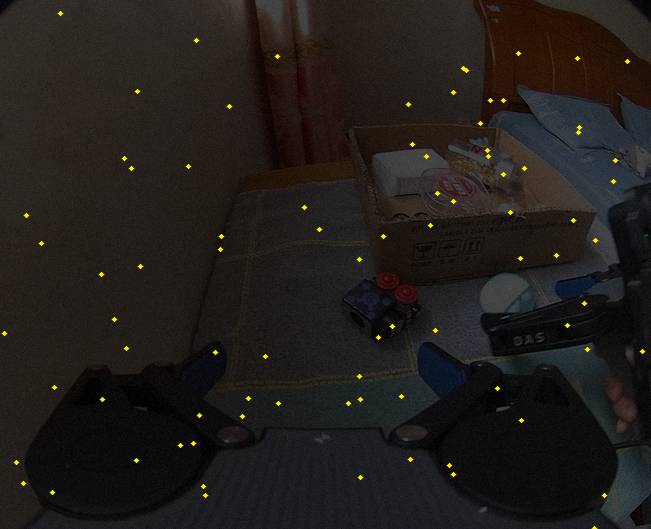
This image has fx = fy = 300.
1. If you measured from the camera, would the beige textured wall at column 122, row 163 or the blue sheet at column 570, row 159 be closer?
the beige textured wall
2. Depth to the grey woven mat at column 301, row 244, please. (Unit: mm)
approximately 324mm
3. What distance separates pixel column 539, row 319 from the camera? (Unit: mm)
approximately 150mm
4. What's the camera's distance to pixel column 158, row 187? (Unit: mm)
approximately 220mm
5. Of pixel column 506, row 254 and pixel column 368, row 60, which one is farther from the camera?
pixel column 368, row 60
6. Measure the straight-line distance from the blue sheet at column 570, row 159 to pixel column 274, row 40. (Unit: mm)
approximately 947mm
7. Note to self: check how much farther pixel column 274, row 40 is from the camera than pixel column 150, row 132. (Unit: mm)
approximately 304mm
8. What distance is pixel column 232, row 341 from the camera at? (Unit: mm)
approximately 251mm
